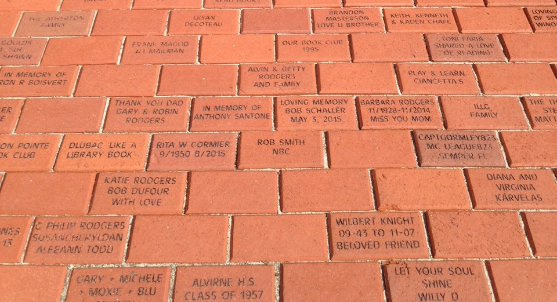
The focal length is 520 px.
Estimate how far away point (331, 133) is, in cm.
117.1
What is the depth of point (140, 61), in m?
1.277
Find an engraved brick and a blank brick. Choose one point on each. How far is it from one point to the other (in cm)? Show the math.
Engraved brick: at (77, 240), depth ≈ 106.6 cm
Blank brick: at (477, 235), depth ≈ 106.7 cm
Offset across the image ≈ 81.5 cm
Depth offset = 106.7 - 106.6 = 0.1 cm
Straight-line distance = √(offset across the image² + depth offset²) = √(81.5² + 0.1²) = 81.5 cm
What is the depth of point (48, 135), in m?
1.179
